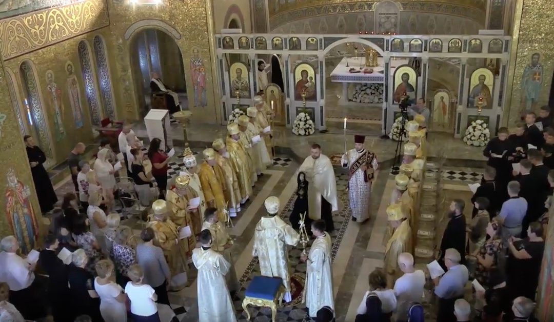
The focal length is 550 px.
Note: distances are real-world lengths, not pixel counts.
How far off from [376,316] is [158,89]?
11528mm

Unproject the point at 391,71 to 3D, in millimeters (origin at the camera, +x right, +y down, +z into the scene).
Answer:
(2781, -2184, 13359)

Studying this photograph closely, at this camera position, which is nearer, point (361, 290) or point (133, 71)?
point (361, 290)

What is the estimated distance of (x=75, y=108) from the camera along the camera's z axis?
1341cm

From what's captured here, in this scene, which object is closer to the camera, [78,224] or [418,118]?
[78,224]

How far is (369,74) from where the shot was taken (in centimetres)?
1498

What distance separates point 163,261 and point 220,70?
321 inches

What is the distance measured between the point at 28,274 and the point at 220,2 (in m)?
9.52

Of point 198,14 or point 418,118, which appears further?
point 198,14

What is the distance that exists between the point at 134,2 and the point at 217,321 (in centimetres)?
975

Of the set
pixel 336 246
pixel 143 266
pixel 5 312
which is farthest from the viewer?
pixel 336 246

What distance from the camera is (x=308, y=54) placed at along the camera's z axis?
13.4 metres

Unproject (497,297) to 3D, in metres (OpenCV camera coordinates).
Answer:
(2.60, 1.60, 6.48)

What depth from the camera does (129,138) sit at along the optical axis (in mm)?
10602

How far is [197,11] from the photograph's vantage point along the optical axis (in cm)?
1391

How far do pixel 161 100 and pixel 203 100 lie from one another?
1679 mm

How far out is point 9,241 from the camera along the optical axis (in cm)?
707

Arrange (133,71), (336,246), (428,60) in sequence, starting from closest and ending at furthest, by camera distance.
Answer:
(336,246), (428,60), (133,71)

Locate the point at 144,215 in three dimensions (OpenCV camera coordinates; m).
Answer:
(-1.92, 0.78, 7.96)

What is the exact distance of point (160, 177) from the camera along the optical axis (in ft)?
33.7

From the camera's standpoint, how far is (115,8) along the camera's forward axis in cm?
1437

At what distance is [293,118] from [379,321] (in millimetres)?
8883

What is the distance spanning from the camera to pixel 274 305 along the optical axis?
7047mm
